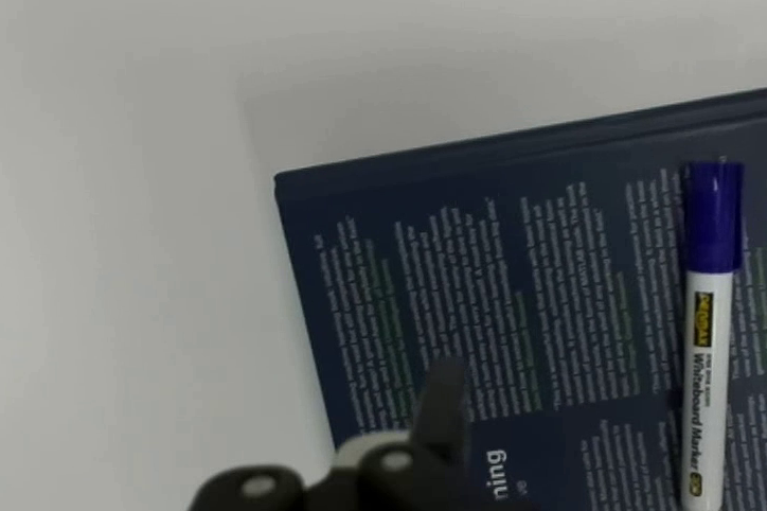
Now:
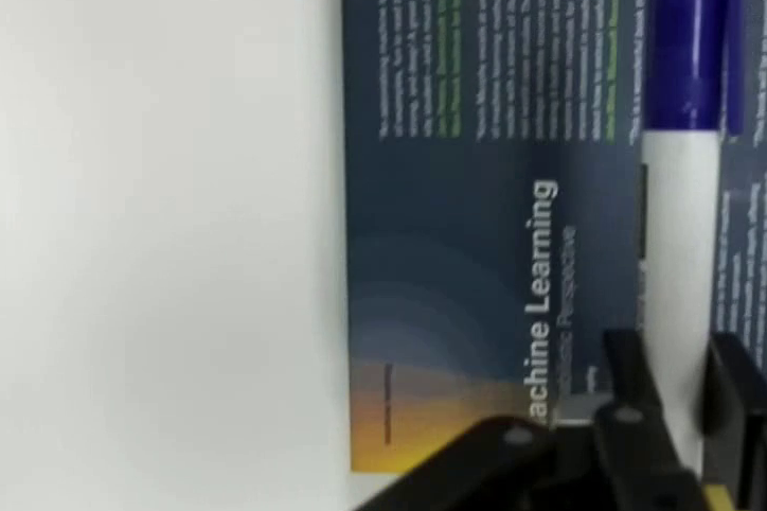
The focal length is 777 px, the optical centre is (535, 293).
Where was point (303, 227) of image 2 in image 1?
hidden
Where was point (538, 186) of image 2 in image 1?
[490, 454]
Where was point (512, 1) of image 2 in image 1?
[441, 323]
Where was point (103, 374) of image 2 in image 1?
out of view
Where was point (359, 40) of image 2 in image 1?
[330, 373]
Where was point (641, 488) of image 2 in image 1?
on the gripper
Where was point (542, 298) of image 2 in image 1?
out of view
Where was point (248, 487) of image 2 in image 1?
out of view
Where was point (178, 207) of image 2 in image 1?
hidden
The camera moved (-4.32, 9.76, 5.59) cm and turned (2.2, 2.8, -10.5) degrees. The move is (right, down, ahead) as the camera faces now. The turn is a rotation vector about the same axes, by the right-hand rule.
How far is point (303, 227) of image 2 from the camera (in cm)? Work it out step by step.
Match in image 1: hidden, so can't triangulate
Estimated depth ≈ 24.7 cm
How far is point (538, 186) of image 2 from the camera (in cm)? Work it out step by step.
Match in image 1: (490, 454)
Lens distortion: small
Without the rotation = (490, 454) rotated by (-2.2, -2.8, 10.5) degrees = (420, 472)
Parallax in y = 472 − 186 = 286 px
Pixels from centre = 472 − 293 = 179 px
Depth = (focal length × move down − pixels from centre × move ahead) / parallax = (777 × 9.76 − 179 × 5.59) / 286 = (7583.52 − 1000.61) / 286 = 6582.91 / 286 = 23.0 cm
